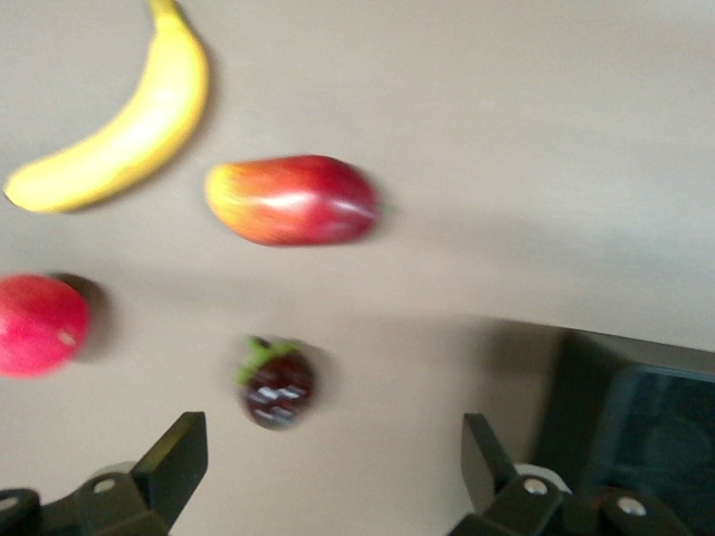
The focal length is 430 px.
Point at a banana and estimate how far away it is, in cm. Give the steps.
Pixel: (145, 134)
Edge pixels: (55, 212), (194, 36)
Span in pixels = √((194 − 55)² + (212 − 36)²) = 224 px
Real span ≈ 16.4 cm
Distance from the camera = focal length × real span ÷ span in pixels = 430 × 16.4 ÷ 224 = 31.5 cm
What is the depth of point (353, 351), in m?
0.360
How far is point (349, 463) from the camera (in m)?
0.378
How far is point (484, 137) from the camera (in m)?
0.327
